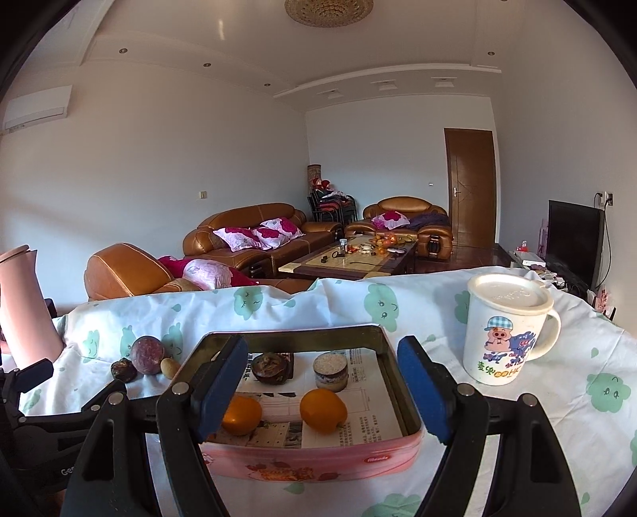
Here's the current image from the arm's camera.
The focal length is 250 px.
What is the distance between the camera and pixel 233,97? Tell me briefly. In camera coordinates, pixel 233,97 has a depth of 2684 mm.
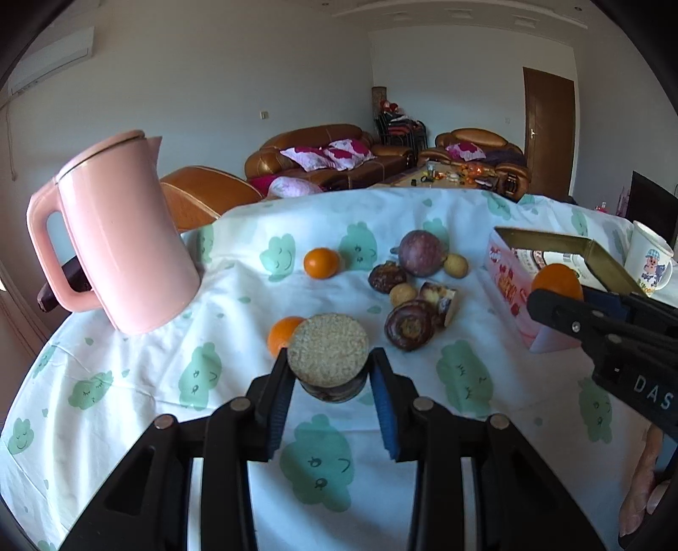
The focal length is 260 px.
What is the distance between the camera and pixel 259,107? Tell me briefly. In camera coordinates, pixel 259,107 has a depth of 2198 mm.
